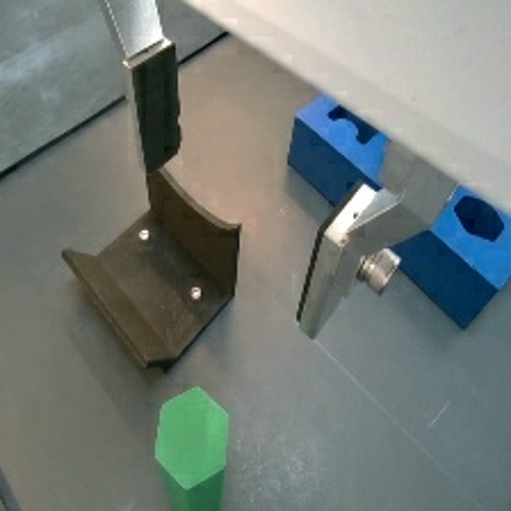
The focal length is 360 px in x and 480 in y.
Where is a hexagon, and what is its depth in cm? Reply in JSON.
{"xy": [192, 430], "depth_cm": 18.6}
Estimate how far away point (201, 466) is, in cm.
17.8
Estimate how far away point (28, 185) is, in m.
0.408
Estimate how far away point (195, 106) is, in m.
0.478
